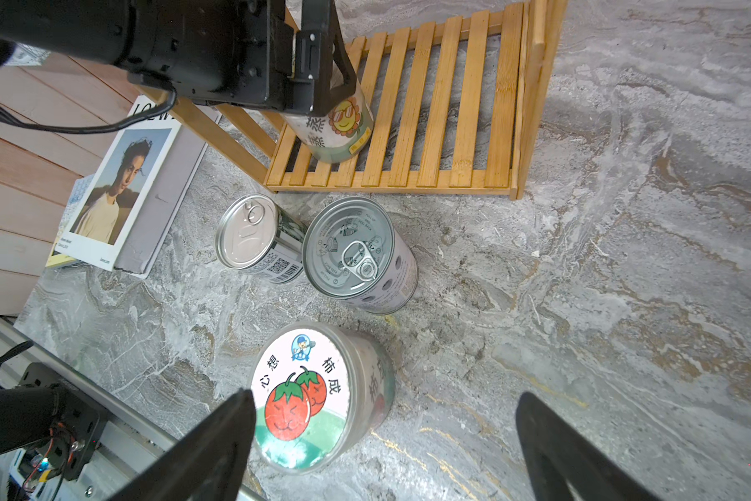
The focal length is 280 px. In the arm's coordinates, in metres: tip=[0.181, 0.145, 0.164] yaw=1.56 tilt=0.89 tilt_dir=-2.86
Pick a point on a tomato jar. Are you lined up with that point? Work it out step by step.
Tomato jar: at (303, 393)
Where the gripper would land if lowered vertically: (449, 383)
Gap right in the image ≈ -0.080 m
Gap up in the image ≈ -0.005 m
Image right, in the arm's axes = (cos(yaw), sin(yaw)) = (cos(1.56), sin(1.56)) = (0.011, 1.000)
Image up, in the arm's axes = (-sin(yaw), cos(yaw)) = (-1.000, 0.011)
Move = gap right × image right + gap up × image up = -0.080 × (0.011, 1.000) + (-0.005) × (-1.000, 0.011) = (0.004, -0.080) m
New position = tip + move = (0.181, 0.145) + (0.004, -0.080) = (0.185, 0.065) m
Distance to move = √(0.004² + (-0.080)²) = 0.080 m
Lined up (within 0.02 m)? 0.080 ≥ 0.02, so no
